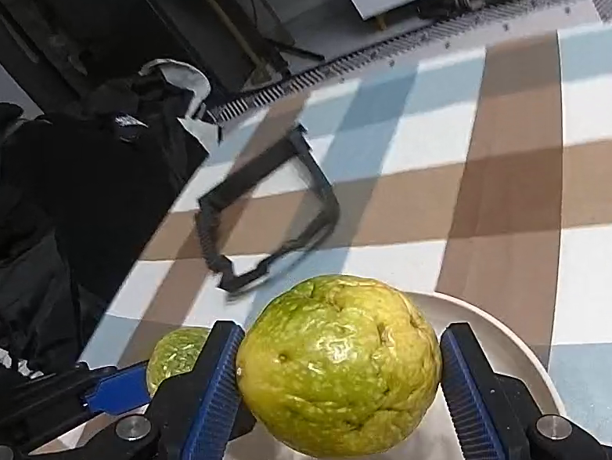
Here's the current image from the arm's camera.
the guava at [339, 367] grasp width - 4.5 cm
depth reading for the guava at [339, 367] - 9.8 cm
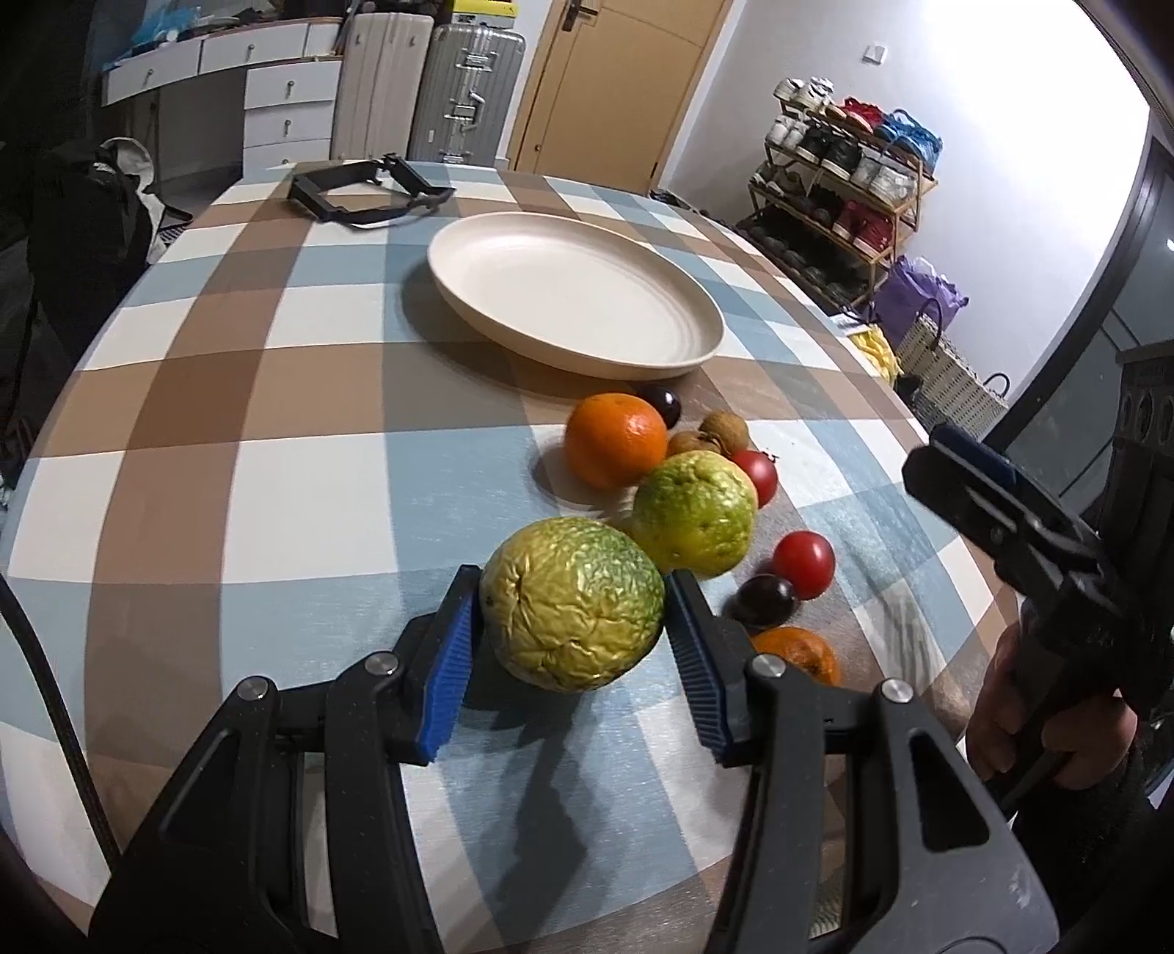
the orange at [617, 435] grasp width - 4.0 cm
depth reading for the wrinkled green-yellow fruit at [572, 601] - 9.7 cm
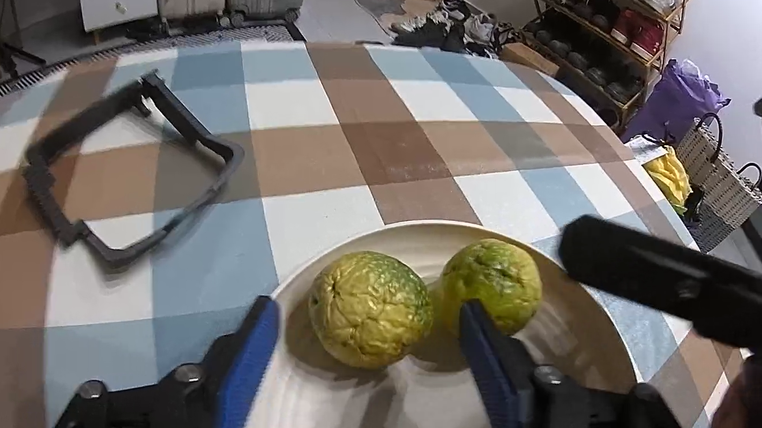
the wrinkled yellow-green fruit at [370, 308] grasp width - 4.2 cm
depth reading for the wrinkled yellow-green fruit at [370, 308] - 11.9 cm
